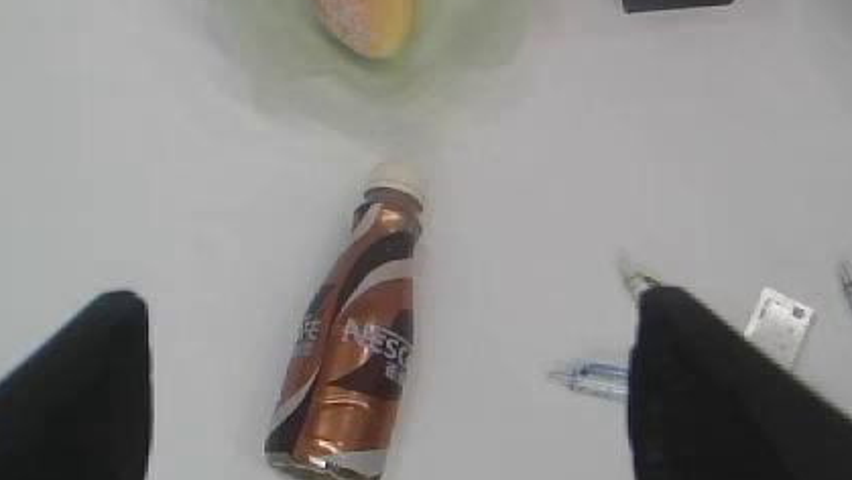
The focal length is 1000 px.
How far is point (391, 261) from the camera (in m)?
0.51
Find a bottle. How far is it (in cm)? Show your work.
Pixel: (360, 336)
Opposite edges: (303, 318), (412, 351)
Size in pixels = √((412 − 303)² + (351 − 318)²) = 114 px
True size ≈ 5.6 cm
Depth = focal length × true size ÷ size in pixels = 1000 × 5.6 ÷ 114 = 49.1 cm
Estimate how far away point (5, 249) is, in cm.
54.9
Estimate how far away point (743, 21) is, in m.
0.64
